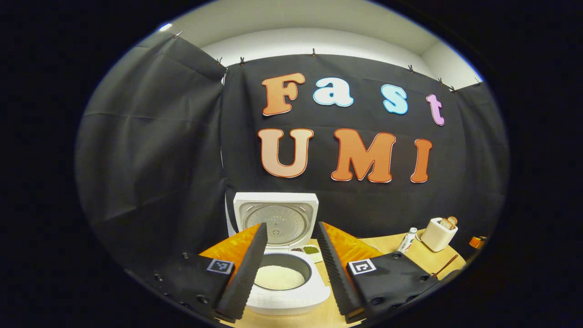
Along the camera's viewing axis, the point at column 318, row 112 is 76.1 cm out.
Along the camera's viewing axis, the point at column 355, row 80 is 68.9 cm out.
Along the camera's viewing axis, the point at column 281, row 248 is 42.9 cm out.
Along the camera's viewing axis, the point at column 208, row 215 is 76.0 cm out.
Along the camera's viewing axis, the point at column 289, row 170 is 83.4 cm out.
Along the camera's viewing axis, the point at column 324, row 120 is 75.7 cm out.
